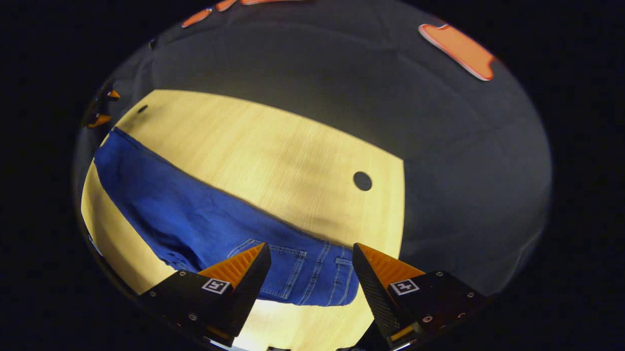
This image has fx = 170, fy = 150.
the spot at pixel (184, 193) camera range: 21.3 cm
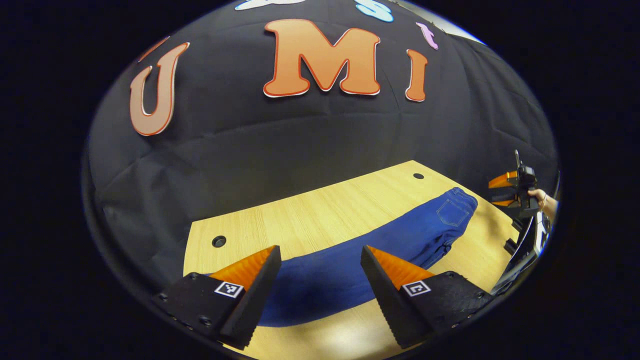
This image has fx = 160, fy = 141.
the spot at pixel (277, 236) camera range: 41.8 cm
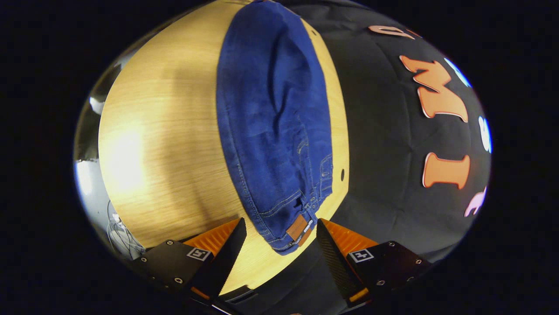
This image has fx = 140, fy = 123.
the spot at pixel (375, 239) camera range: 44.9 cm
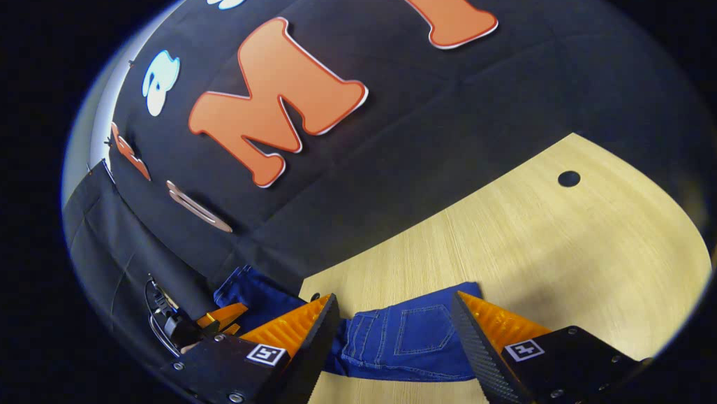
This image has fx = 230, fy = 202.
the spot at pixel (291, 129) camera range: 44.2 cm
